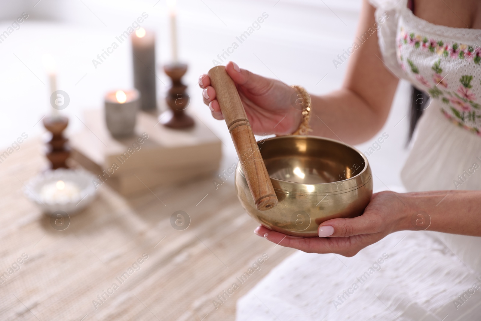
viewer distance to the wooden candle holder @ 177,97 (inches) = 48.7
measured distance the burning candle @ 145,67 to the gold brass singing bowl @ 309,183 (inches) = 26.2
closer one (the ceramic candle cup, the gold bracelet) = gold bracelet
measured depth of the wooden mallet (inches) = 28.6
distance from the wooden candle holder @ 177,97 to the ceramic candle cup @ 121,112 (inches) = 4.6
